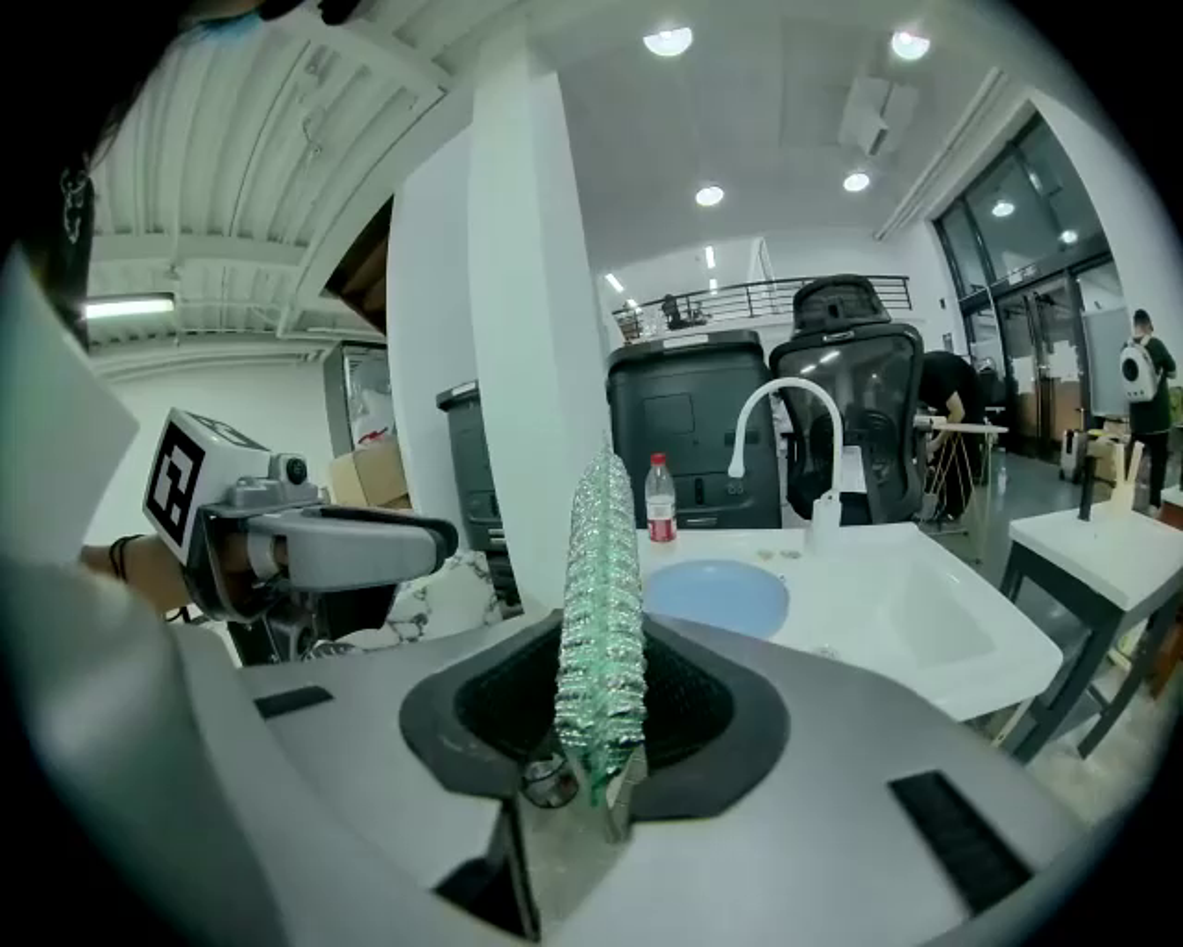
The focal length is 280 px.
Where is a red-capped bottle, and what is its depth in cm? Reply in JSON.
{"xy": [660, 496], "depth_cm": 58.8}
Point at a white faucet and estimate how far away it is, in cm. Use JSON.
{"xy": [827, 513], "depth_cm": 45.9}
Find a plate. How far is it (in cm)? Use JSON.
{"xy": [718, 598], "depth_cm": 45.3}
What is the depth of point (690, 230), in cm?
434.2
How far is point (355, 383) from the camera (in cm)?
155.4
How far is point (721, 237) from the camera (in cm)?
444.0
